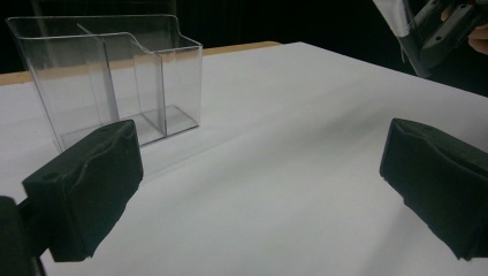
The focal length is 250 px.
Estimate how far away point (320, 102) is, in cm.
36.3
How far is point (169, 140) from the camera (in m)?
0.244
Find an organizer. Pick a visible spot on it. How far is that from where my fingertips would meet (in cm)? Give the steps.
Where the fingertips would meet: pixel (266, 142), depth ≈ 11.2 cm
Organizer: pixel (114, 66), depth ≈ 17.9 cm
Ahead = object depth − fingertip depth = 17.9 − 11.2 = 6.7 cm
Right of the fingertips ≈ -10.3 cm
Down from the fingertips ≈ -5.4 cm
Straight-line distance = √(ahead² + right² + down²) = √(6.7² + (-10.3)² + (-5.4)²) = 13.4 cm
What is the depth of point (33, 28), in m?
0.181
